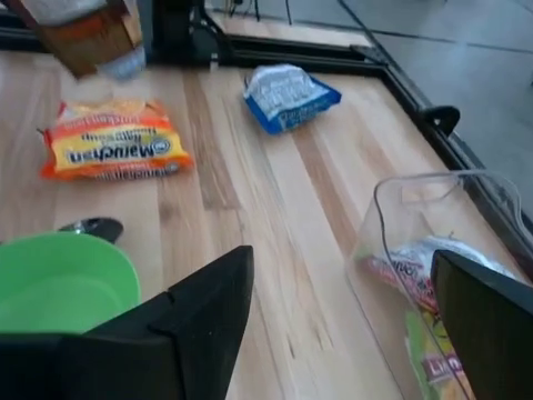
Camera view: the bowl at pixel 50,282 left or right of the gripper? Left
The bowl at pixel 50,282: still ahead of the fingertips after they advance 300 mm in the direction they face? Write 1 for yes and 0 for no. 0
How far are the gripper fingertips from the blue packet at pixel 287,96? ~404 mm
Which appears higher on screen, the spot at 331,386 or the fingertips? The fingertips
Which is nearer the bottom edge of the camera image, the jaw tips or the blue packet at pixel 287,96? The jaw tips
